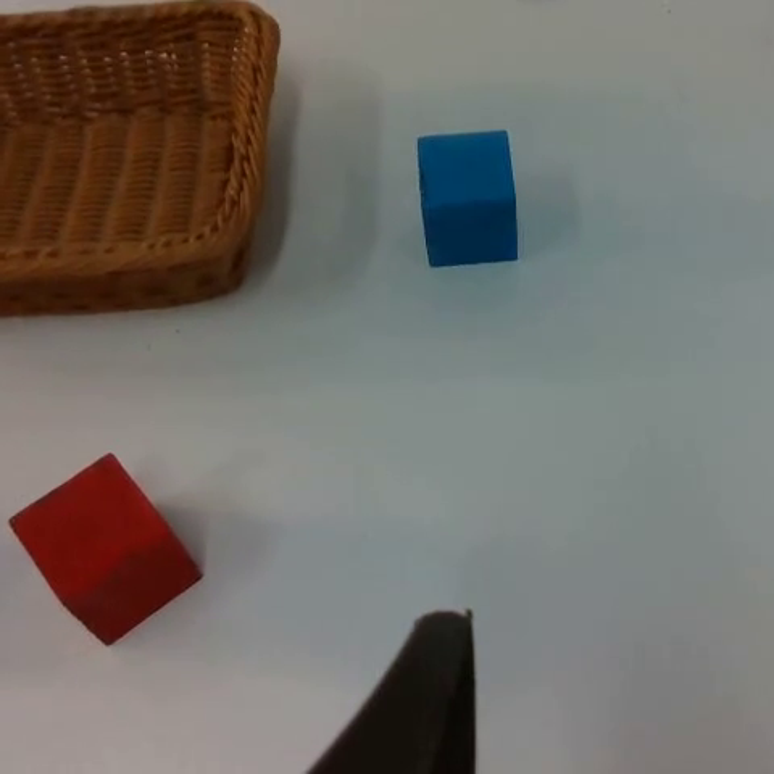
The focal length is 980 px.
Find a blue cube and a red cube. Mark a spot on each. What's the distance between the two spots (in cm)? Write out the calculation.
Blue cube: pixel (468, 189), depth ≈ 50.1 cm
Red cube: pixel (94, 536), depth ≈ 40.3 cm
Gap across the image ≈ 22.1 cm
Depth gap = 50.1 - 40.3 = 9.8 cm
Straight-line distance = sqrt(gap across the image^2 + depth gap^2) = sqrt(22.1^2 + 9.8^2) = 24.2 cm
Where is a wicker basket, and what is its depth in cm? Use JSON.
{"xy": [134, 105], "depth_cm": 59.1}
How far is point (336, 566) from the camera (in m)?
0.44
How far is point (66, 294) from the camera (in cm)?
50.5
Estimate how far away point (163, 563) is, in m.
0.41
